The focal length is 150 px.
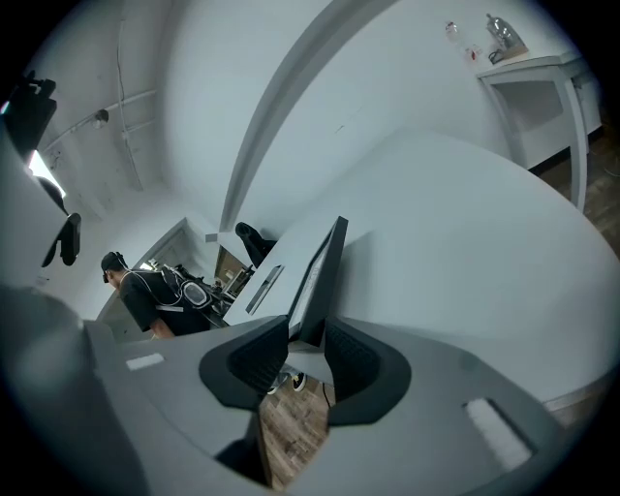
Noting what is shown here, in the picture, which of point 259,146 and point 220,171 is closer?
point 259,146

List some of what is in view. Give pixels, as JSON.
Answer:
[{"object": "person", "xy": [146, 292]}]

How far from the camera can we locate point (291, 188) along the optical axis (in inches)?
53.47

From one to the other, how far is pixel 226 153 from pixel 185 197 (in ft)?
5.629

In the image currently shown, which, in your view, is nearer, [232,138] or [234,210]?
[232,138]

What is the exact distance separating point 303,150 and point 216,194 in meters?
1.405

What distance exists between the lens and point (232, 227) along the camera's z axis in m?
2.281

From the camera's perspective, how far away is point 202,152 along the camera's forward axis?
4.284 ft

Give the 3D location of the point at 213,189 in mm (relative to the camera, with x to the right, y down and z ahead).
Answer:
(-1288, -754, 1684)

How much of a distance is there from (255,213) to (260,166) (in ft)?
2.270

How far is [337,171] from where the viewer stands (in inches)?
41.41

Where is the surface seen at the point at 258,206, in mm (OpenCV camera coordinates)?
(-642, -483, 1734)

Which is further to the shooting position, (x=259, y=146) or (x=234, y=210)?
(x=234, y=210)

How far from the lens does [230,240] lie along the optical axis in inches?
102.57

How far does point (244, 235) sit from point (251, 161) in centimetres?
74.3

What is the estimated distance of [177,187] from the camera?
2048 millimetres

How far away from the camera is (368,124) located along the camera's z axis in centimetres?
72.1

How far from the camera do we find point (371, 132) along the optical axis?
0.748 m
